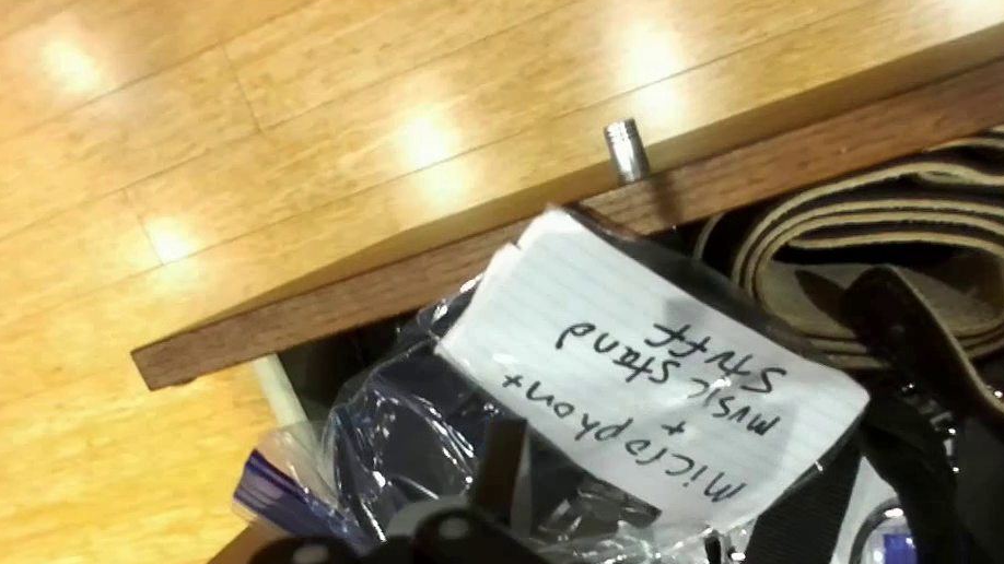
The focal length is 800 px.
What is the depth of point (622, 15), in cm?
116.1
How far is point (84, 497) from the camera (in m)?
1.60
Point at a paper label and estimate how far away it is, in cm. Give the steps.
Pixel: (644, 375)
Endpoints: (578, 467), (723, 280)
Span in pixels = sqrt((723 - 578)**2 + (467 - 280)**2) = 237 px
Real span ~ 7.7 cm
Depth = focal length * real span / span in pixels = 800 * 7.7 / 237 = 26.0 cm
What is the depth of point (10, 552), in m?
1.69
